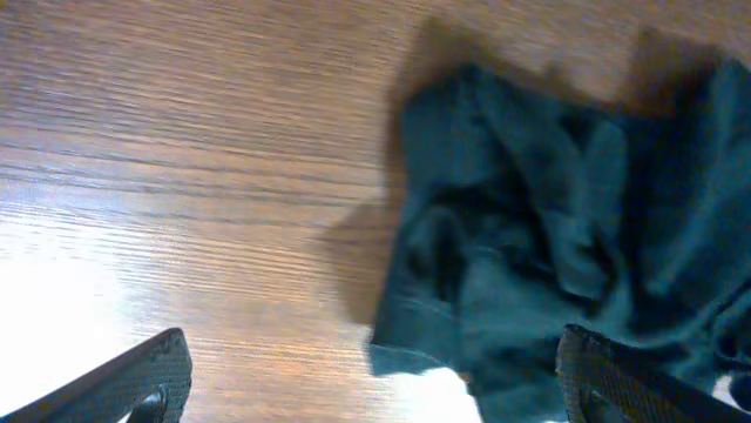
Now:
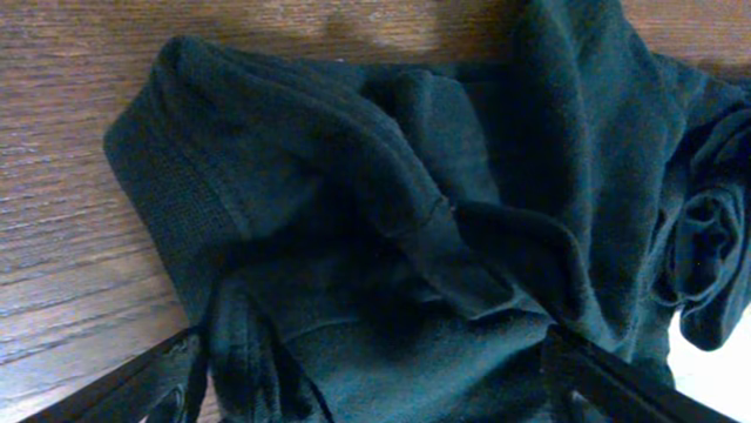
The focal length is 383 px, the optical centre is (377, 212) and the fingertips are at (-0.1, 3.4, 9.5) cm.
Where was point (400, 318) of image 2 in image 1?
[520, 268]
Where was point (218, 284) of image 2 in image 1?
[430, 206]
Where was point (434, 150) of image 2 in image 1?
[587, 173]
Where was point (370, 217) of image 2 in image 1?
[532, 200]
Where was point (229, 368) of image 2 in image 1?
[413, 258]
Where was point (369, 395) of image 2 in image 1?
[488, 305]
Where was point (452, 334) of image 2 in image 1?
[548, 293]
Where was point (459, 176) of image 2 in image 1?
[598, 197]
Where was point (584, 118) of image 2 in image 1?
[709, 185]
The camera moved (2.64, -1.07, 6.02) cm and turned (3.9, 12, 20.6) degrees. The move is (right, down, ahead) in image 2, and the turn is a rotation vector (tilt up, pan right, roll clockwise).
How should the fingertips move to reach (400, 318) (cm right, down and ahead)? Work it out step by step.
Same point in image 1: (520, 268)
Lens distortion: small
Without the rotation = (520, 268) rotated by (-3.9, -12, -20.6) degrees = (451, 253)
Disparity in y = 253 - 318 = -65 px
Pixels from centre = 253 - 212 = 41 px
Depth = (focal length × move down - pixels from centre × move ahead) / disparity = (383 × (-1.07) - 41 × 6.02) / (-65) = (-409.81 - 246.82) / (-65) = -656.63 / (-65) = 10.1 cm
Right of the camera = (x - centre x) × depth / focal length = (400 - 377) × 10.1 / 383 = 0.6 cm
Down from the camera = (y - centre y) × depth / focal length = (318 - 212) × 10.1 / 383 = 2.8 cm
From the fingertips = (right, down, depth) - fingertips = (0.6, 2.8, 10.1) - (-0.1, 3.4, 9.5) = (0.7, -0.6, 0.6) cm
Would closing now pinch that exact spot? maybe
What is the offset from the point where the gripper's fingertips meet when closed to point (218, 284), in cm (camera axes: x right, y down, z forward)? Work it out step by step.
Same point in image 1: (430, 206)
Lens distortion: small
Without the rotation = (430, 206) rotated by (-3.9, -12, -20.6) degrees = (350, 228)
Disparity in x = 350 - 218 = 132 px
Pixels from centre = 350 - 377 = -27 px
Depth = (focal length × move right - pixels from centre × move ahead) / disparity = (383 × 2.64 - (-27) × 6.02) / 132 = (1011.12 - (-162.54)) / 132 = 1173.66 / 132 = 8.9 cm
Right of the camera = (x - centre x) × depth / focal length = (218 - 377) × 8.9 / 383 = -3.7 cm
Down from the camera = (y - centre y) × depth / focal length = (284 - 212) × 8.9 / 383 = 1.7 cm
From the fingertips = (right, down, depth) - fingertips = (-3.7, 1.7, 8.9) - (-0.1, 3.4, 9.5) = (-3.6, -1.7, -0.6) cm
Would closing now pinch that exact spot? maybe
